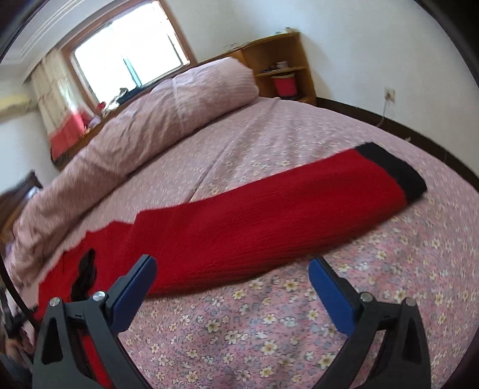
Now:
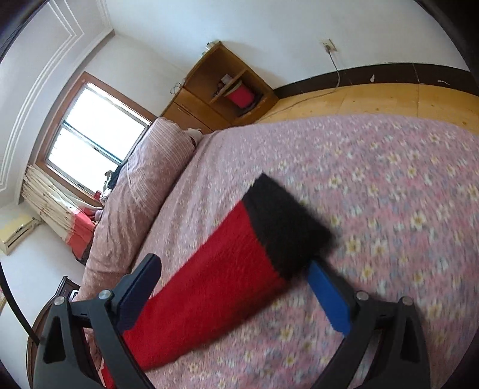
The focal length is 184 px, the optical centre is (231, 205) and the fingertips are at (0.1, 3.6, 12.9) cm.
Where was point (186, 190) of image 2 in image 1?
[258, 122]
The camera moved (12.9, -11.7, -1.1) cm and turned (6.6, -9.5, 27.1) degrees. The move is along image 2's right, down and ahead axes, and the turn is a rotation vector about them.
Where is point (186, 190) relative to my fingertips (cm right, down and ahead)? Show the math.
Same point in image 1: (258, 122)
Lens distortion: small
Without the rotation = (258, 122) rotated by (-6.6, 9.5, -27.1) degrees = (251, 134)
Disparity in x = 251 - 186 = 65 px
Pixels from centre = 251 - 231 = 20 px
Depth = (focal length * move right - pixels from centre * move ahead) / disparity = (184 * 12.9 - 20 * (-1.1)) / 65 = (2373.6 - (-22)) / 65 = 2395.6 / 65 = 36.9 cm
Right of the camera ≈ -9.3 cm
Down from the camera ≈ -3.1 cm
From the fingertips = (right, down, depth) - fingertips = (-9.3, -3.1, 36.9) - (0.1, 3.6, 12.9) = (-9.4, -6.7, 24.0) cm
Between the fingers? no
